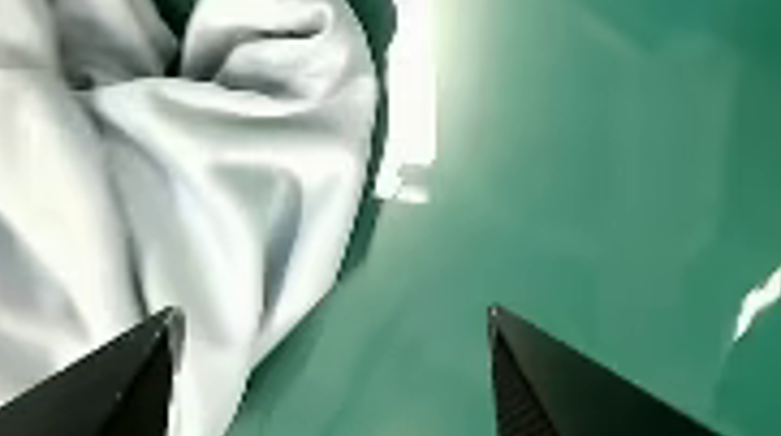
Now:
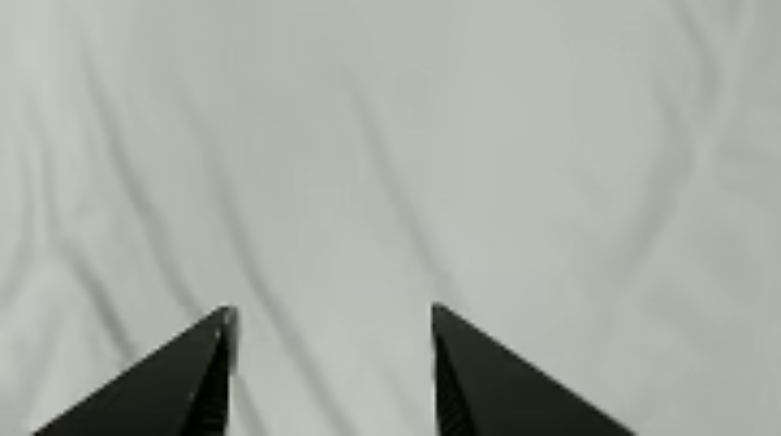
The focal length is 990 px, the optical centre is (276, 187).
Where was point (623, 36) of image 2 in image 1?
out of view
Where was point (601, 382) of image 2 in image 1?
[514, 271]
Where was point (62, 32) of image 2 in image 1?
out of view
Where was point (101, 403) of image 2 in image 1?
on the gripper
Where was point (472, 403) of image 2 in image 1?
on the gripper
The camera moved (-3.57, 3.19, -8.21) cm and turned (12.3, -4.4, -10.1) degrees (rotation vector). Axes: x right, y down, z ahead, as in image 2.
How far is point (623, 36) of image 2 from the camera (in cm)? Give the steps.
Match in image 1: out of view, so can't triangulate
Estimated depth ≈ 34.8 cm
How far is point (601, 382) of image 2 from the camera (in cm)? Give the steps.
Match in image 1: (514, 271)
Lens distortion: small
Corrected for the turn = (514, 271) rotated by (-12.3, 4.4, 10.1) degrees = (570, 547)
Parallax in y = 547 − 382 = 165 px
Pixels from centre = 547 − 187 = 360 px
Depth = (focal length × move down − pixels from centre × move ahead) ÷ parallax = (990 × 3.19 − 360 × (-8.21)) ÷ 165 = (3158.1 − (-2955.6)) ÷ 165 = 6113.7 ÷ 165 = 37.1 cm
